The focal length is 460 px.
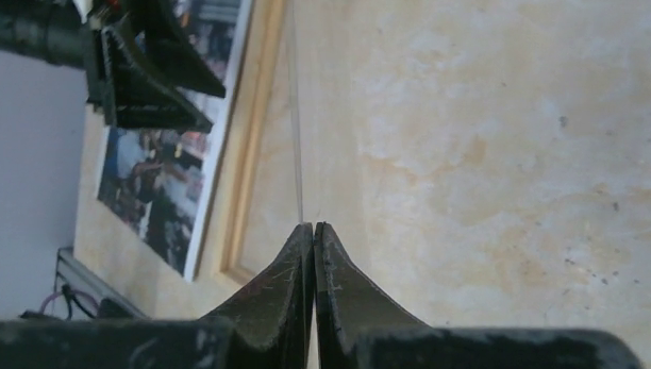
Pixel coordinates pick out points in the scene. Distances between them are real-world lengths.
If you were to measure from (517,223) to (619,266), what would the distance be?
0.194ft

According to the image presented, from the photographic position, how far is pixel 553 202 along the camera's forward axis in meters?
0.28

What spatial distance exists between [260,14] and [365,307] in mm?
427

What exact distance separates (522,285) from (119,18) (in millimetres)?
331

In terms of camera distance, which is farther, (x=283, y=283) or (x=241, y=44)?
(x=241, y=44)

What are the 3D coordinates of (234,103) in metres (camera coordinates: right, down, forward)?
(-0.096, -0.086, 0.484)

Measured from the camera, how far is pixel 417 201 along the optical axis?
338 mm

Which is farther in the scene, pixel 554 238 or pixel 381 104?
pixel 381 104

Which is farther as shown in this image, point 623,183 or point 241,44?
point 241,44

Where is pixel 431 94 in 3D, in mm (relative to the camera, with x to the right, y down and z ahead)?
(76, -66, 330)

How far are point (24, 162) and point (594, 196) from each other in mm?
818

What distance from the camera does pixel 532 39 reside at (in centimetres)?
28.4

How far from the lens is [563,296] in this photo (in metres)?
0.27

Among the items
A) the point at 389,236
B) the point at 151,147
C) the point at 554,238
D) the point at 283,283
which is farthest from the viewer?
the point at 151,147

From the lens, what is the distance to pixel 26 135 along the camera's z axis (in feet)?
2.45

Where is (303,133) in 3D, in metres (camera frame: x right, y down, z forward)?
(-0.020, -0.046, 0.416)

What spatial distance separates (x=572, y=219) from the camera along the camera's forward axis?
0.882ft

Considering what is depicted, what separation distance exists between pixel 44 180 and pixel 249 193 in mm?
517

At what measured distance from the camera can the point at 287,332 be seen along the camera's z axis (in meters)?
0.07

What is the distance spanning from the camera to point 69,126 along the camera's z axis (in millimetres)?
793

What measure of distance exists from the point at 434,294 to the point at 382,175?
9.6cm

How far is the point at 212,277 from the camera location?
507mm

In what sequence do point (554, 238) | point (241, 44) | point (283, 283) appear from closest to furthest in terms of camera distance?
point (283, 283) → point (554, 238) → point (241, 44)
